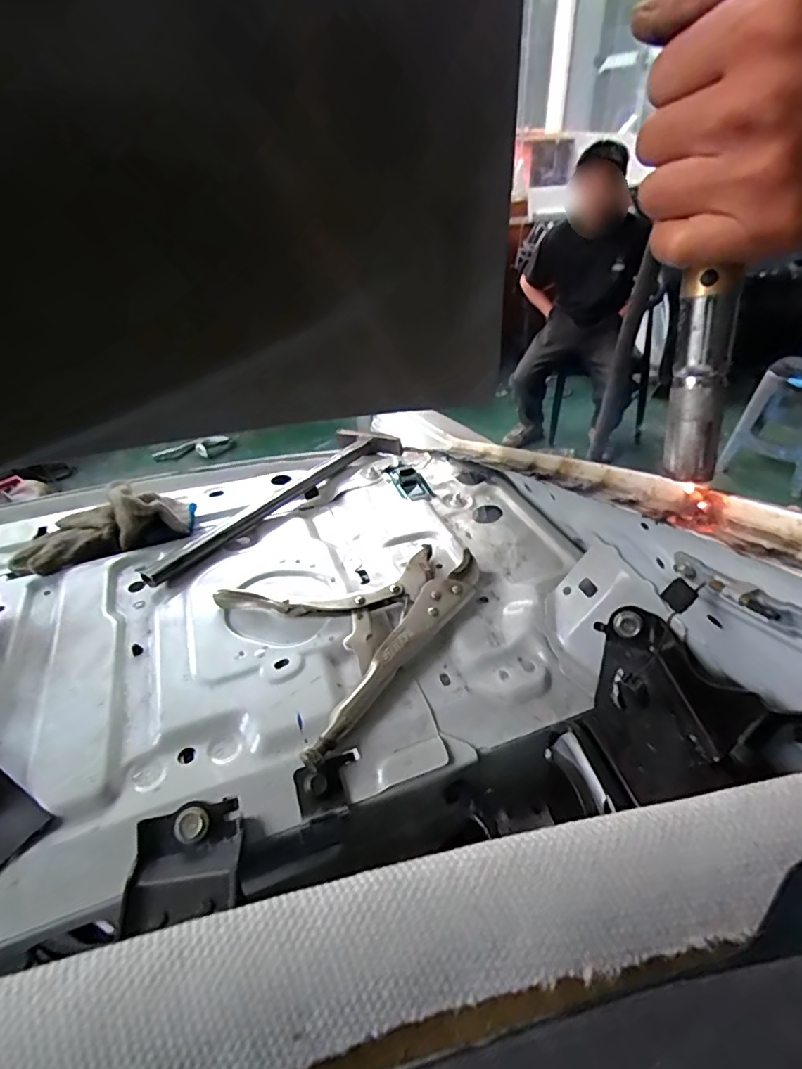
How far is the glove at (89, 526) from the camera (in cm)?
52.6
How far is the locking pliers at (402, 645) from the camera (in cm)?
43.3
